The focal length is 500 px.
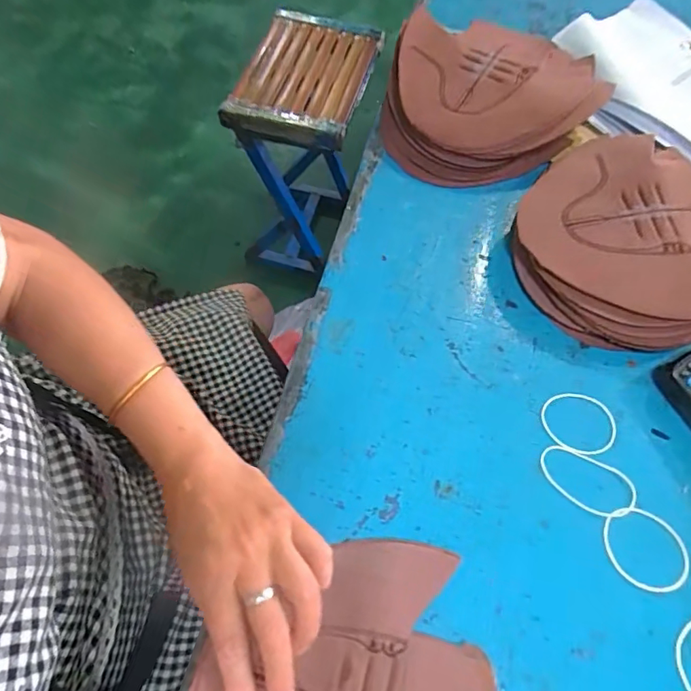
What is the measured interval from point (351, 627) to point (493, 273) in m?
0.309

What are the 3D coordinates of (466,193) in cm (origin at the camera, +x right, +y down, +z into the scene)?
(12.0, -15.1, 50.2)

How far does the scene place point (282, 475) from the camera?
13.92 inches

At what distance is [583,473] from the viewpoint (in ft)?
1.210

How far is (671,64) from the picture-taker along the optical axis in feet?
1.993

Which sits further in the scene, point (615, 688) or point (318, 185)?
point (318, 185)

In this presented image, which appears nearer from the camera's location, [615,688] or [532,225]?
[615,688]

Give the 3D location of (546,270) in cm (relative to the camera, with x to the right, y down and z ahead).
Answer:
(16.3, -6.1, 41.3)

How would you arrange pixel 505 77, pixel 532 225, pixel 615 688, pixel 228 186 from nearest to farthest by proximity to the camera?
pixel 615 688 < pixel 532 225 < pixel 505 77 < pixel 228 186

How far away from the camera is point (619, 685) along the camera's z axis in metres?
0.308

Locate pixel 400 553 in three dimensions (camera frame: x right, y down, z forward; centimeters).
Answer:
(3.6, 13.6, 32.4)

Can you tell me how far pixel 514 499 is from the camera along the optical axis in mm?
360

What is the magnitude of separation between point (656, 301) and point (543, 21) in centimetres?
45.1

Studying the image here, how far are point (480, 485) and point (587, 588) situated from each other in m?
0.091

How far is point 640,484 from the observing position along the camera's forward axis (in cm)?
36.6

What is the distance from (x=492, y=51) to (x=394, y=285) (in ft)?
0.938

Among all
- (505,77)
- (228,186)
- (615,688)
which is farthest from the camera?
(228,186)

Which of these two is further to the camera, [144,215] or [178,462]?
[144,215]

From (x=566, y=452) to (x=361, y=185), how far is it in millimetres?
305

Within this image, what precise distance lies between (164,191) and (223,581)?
1353mm

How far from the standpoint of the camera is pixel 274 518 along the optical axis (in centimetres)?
30.3

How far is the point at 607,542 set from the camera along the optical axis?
0.347m

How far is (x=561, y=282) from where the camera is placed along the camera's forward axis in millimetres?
408
